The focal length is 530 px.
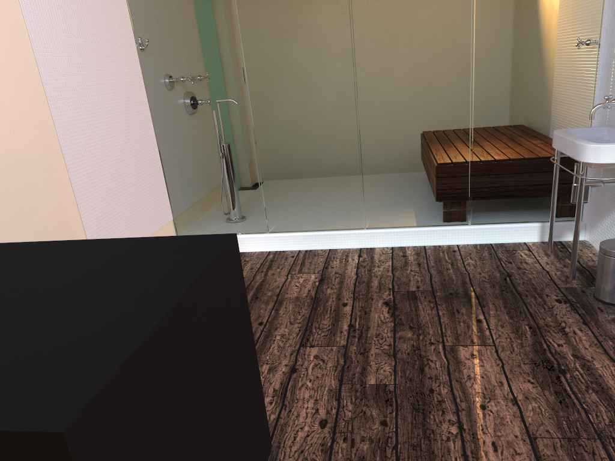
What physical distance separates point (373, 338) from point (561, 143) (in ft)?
4.67

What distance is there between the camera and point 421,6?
308 cm

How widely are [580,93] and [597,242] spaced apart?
0.89 meters

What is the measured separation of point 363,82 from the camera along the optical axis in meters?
3.26

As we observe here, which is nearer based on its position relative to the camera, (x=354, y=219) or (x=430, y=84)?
(x=430, y=84)

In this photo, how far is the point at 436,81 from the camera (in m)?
3.21

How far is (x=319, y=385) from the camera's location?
7.00 ft

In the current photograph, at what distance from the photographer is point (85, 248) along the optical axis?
1483 mm

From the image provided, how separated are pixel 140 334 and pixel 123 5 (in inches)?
116

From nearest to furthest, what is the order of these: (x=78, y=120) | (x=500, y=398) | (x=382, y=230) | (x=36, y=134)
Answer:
(x=500, y=398)
(x=36, y=134)
(x=78, y=120)
(x=382, y=230)

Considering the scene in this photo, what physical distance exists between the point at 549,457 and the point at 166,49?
304 cm

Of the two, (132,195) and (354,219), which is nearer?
(132,195)

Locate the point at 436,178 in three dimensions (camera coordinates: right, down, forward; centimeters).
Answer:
(83, -47, 341)

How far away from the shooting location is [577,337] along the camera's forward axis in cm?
230

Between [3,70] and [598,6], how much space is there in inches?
119

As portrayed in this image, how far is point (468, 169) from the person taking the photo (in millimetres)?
3362

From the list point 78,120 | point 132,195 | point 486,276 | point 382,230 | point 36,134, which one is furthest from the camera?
point 382,230

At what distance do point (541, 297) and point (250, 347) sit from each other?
5.71 ft

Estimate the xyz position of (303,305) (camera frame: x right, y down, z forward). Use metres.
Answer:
(-0.02, 0.29, 2.85)

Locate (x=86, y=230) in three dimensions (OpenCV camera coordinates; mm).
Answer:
(-1126, -110, 2715)

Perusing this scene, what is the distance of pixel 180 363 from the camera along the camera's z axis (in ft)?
3.55

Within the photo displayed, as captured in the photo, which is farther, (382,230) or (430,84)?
(382,230)

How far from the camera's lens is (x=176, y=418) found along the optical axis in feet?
3.46
